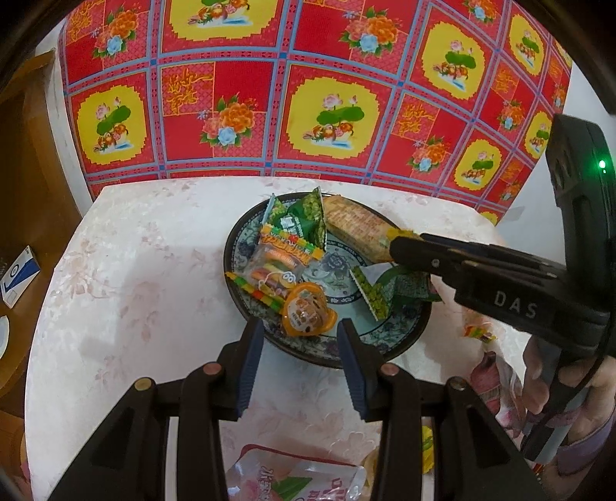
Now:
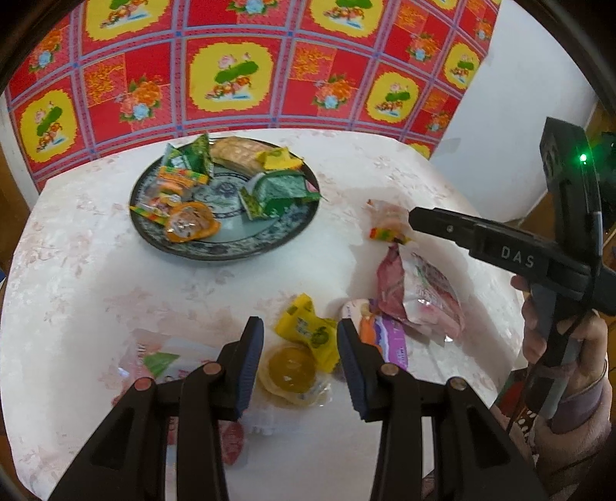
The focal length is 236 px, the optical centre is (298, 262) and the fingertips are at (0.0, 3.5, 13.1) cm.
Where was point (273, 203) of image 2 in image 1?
[395, 300]
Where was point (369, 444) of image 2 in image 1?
out of view
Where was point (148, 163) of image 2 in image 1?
[243, 210]
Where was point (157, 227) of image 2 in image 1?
[262, 307]
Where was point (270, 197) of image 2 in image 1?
[395, 294]
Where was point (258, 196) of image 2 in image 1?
[385, 293]
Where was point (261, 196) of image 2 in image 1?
[388, 294]
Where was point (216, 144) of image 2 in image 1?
[323, 203]
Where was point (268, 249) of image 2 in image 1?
[392, 356]
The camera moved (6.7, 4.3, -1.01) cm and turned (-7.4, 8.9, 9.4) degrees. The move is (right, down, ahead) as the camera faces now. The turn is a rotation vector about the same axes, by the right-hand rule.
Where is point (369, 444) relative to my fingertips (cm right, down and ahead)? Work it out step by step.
Same point in image 1: out of view, so can't triangulate
Depth ≈ 11.4 cm
Right of the camera ≈ 4.6 cm
Down from the camera ≈ 11.8 cm
From the fingertips = (right, down, depth) − fingertips = (4.6, 11.8, 11.4) − (0.0, 3.5, 13.1) = (4.6, 8.3, -1.7) cm
Is that point where the fingertips would close? no
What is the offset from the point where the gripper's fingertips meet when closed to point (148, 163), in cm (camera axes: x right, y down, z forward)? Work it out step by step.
Same point in image 1: (243, 210)
Lens distortion: too large to triangulate
Depth ≈ 22.4 cm
Right of the camera ≈ -18.0 cm
Down from the camera ≈ -11.9 cm
From the fingertips = (right, down, depth) − fingertips = (-18.0, -11.9, 22.4) − (0.0, 3.5, 13.1) = (-18.0, -15.4, 9.3) cm
Is that point where the fingertips would close? no
